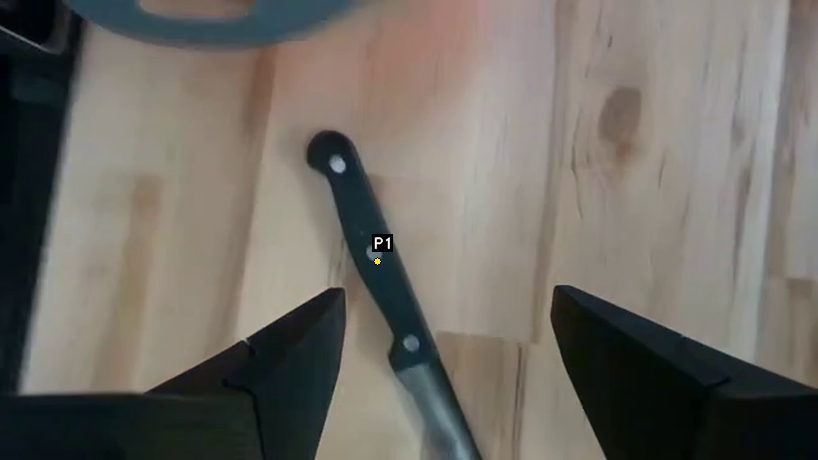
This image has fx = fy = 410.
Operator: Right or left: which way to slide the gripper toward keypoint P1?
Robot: To line up with keypoint P1, the gripper must shift left.
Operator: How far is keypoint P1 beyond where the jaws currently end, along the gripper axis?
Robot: In the gripper's forward direction, the gap from the tips to keypoint P1 measures 2.4 inches.
